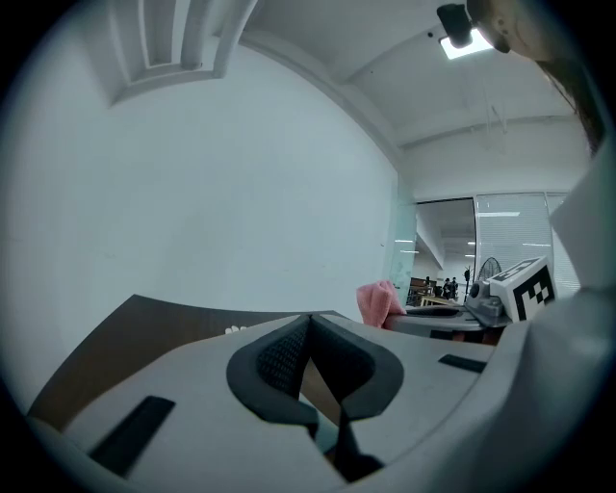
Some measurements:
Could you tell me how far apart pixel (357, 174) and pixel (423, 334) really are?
1.42 m
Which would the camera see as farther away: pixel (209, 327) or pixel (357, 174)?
Pixel (357, 174)
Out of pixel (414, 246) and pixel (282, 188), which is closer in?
Pixel (282, 188)
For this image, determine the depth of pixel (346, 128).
1.18 m
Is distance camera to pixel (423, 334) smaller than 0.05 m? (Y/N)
N
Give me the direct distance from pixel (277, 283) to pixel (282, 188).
0.56 m
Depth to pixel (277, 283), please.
0.82 m
